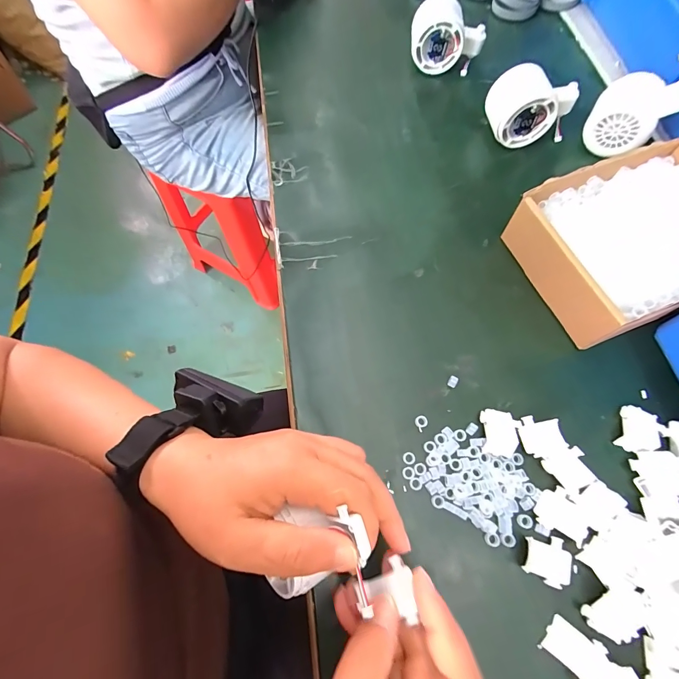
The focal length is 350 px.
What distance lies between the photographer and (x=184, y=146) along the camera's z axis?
63.6 cm

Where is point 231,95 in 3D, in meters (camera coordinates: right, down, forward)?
(-0.191, -0.432, 0.614)

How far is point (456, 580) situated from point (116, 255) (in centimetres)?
145.8

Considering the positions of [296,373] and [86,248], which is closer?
[296,373]

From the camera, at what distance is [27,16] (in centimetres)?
121.7

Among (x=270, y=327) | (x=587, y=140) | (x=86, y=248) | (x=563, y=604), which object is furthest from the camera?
(x=86, y=248)

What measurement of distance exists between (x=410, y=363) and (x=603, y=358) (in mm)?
160

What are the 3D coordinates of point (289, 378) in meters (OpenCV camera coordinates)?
(-0.042, 0.033, 0.287)

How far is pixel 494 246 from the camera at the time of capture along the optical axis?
337 mm

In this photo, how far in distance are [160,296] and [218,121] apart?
0.731 meters

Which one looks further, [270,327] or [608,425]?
[270,327]

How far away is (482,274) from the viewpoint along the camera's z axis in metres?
0.324

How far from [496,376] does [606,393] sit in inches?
3.40

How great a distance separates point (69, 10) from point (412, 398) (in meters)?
0.661

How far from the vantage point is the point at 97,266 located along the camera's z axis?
49.21 inches

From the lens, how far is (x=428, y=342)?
0.302 metres

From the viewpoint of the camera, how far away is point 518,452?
261 mm

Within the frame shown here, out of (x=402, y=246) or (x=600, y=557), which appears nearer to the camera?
(x=600, y=557)

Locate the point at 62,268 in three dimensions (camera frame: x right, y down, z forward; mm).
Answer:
(-986, -251, 1233)

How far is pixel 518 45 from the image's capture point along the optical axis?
449 millimetres

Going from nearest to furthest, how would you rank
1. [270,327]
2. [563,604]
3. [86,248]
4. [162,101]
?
[563,604] < [162,101] < [270,327] < [86,248]

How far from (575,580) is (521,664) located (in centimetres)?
6.4

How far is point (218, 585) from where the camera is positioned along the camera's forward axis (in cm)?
30.6
